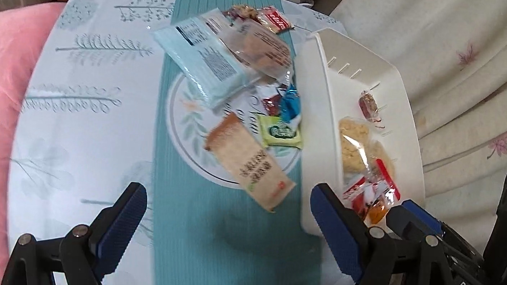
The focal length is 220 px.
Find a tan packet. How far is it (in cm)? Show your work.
Location: (249, 166)
Opposite edges: (215, 126), (283, 199)
Apparent span = √((283 − 215)² + (199 − 126)²) = 100 px
Physical span ≈ 12.7 cm
Distance = focal length × physical span ÷ apparent span = 220 × 12.7 ÷ 100 = 27.9 cm
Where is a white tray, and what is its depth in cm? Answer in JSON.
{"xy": [364, 69], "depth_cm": 36.4}
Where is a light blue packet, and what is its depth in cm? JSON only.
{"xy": [202, 58], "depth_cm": 28.4}
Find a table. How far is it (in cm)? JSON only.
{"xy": [84, 116], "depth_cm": 23.4}
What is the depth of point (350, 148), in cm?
28.9
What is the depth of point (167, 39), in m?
0.281
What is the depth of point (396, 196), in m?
0.266
